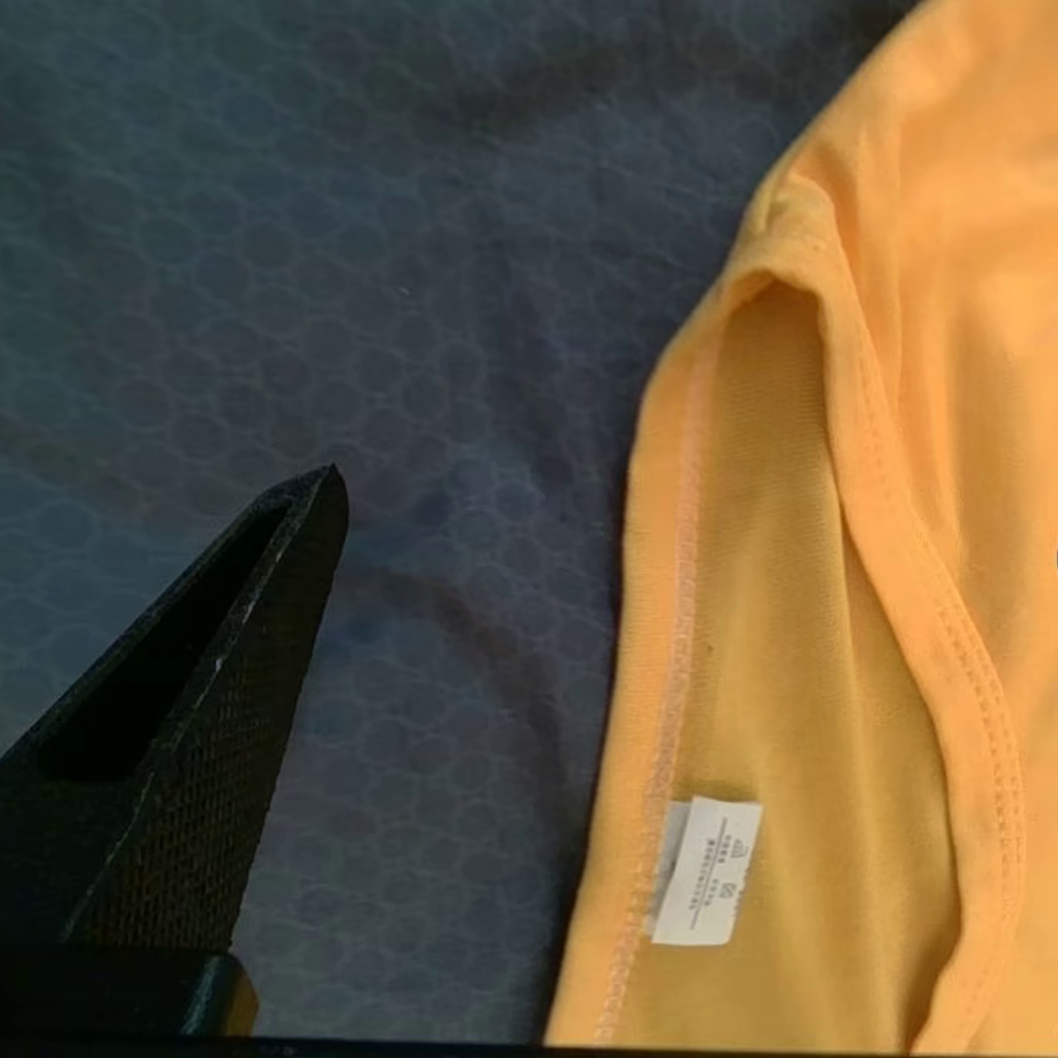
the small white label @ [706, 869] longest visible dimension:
0.023 m
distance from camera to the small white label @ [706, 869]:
0.145 m
